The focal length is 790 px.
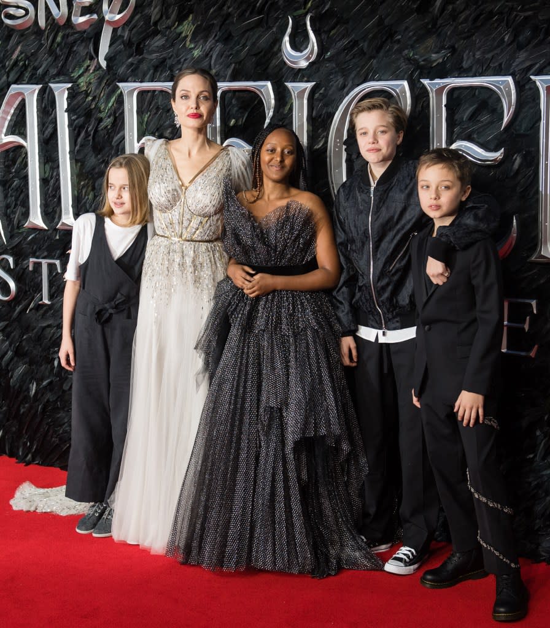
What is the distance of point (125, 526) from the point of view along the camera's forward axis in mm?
3475

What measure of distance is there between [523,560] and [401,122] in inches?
74.1

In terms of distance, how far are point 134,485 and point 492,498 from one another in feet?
5.04

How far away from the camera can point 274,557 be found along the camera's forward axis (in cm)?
308

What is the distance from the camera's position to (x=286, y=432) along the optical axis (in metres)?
3.12

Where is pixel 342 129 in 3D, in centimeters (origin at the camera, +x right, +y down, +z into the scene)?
(30, -83, 359)

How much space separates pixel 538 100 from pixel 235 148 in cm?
128

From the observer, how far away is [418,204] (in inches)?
122

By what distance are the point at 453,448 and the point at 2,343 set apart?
9.29 feet

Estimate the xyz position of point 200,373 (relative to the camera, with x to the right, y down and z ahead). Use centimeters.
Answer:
(-32, 25, 337)

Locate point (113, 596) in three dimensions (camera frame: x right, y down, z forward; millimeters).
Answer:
(-603, 1055, 2963)

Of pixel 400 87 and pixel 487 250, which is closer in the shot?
pixel 487 250

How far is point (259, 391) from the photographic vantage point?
10.5 feet

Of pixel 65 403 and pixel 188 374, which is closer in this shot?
pixel 188 374

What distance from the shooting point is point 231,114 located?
387cm

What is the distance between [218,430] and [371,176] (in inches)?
47.3

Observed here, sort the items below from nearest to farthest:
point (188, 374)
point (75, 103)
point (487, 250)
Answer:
point (487, 250) → point (188, 374) → point (75, 103)

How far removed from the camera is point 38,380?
14.9 ft

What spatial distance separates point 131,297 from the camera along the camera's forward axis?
11.8 feet

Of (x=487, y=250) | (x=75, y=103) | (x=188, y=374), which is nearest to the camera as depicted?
(x=487, y=250)

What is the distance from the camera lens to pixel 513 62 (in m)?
3.21

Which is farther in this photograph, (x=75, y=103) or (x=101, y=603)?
(x=75, y=103)

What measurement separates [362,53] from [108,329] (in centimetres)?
168
